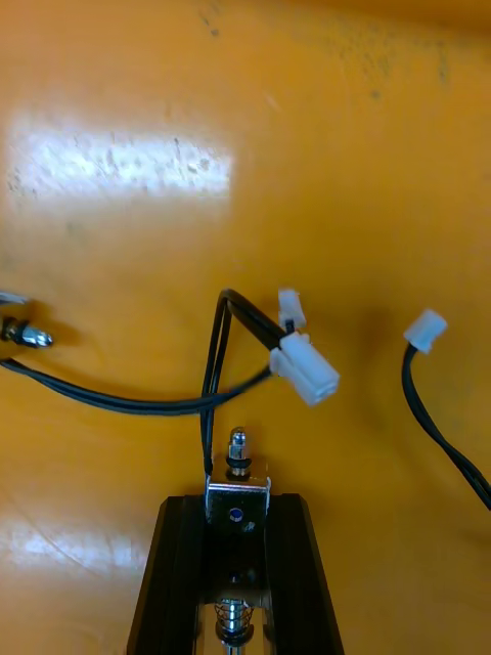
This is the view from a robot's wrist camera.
Find the real distance, not the image one, between the surface at (155, 377) and the surface at (217, 576). Answer in millimetres. No need to be exact. Don't use digits.
forty-eight millimetres

Find the real distance, not the image one, between the surface at (410, 395) and the surface at (445, 484). Answer in millimetres. No need to be exact. Don't use digits.
twenty-seven millimetres

Find the real distance, not the image one, between the surface at (81, 120) and the surface at (408, 470). Answer in millimetres. No need to be exact. Don't use digits.
one hundred seventeen millimetres

What's the camera depth reading for the surface at (408, 470) in millimetres? No need to be exact. Don't use digits.
one hundred two millimetres

What depth does the camera see the surface at (217, 576) at in millimetres? No need to be exact. Don't use digits.
ninety-one millimetres

What distance separates the surface at (410, 395) from the camera in millimetres? No need to be exact. Don't use digits.
ninety-seven millimetres

please estimate depth for the surface at (445, 484)
Answer in millimetres. No need to be exact. Don't use digits.
one hundred two millimetres

From the camera, how far is the surface at (81, 120) in millimetres? No need to be exact. Don't use digits.
ninety-three millimetres

